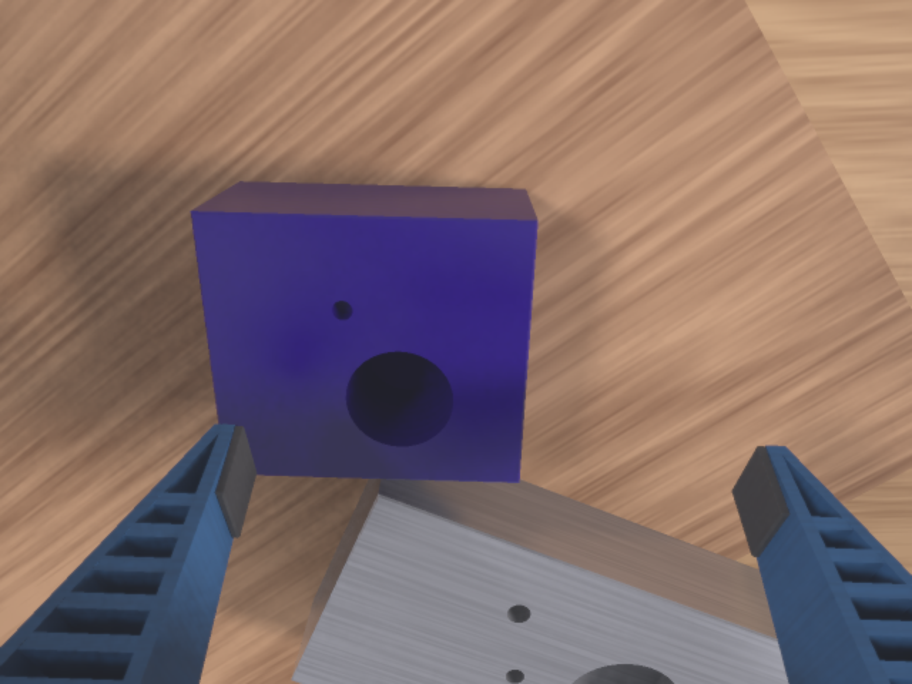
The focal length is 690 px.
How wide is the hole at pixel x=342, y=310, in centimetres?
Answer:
0.4
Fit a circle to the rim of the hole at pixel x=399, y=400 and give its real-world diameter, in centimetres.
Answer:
2.4
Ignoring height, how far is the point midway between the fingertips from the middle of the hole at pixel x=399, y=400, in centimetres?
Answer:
2.1
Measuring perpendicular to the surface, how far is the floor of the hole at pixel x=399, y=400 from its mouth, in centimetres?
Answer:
2.9
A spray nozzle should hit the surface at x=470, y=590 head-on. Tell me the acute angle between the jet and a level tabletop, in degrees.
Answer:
90
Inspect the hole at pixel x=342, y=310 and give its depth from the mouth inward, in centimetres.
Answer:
0.4
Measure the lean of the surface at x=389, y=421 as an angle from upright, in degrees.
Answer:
0
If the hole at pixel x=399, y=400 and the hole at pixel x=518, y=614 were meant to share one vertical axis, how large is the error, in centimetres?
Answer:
7.1
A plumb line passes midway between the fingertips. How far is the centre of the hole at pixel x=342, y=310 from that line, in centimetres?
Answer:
4.0
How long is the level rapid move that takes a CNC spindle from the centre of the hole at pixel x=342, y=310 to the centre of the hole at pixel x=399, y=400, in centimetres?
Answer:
2.4
